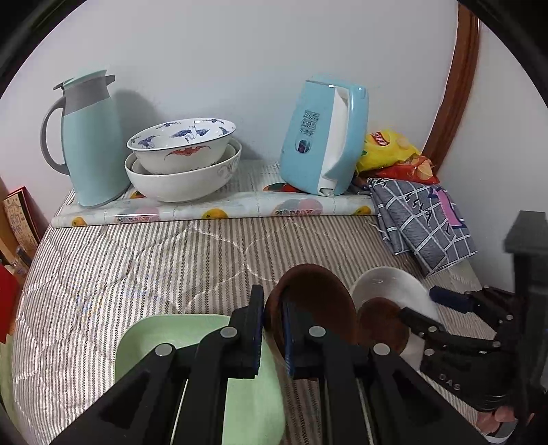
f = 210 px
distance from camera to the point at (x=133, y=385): 5 centimetres
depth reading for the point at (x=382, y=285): 21 centimetres
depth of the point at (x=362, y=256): 29 centimetres
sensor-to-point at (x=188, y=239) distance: 27 centimetres
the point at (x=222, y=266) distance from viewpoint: 25 centimetres
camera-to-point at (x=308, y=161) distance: 33 centimetres
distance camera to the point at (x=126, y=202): 29 centimetres
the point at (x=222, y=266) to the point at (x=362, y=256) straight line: 20 centimetres
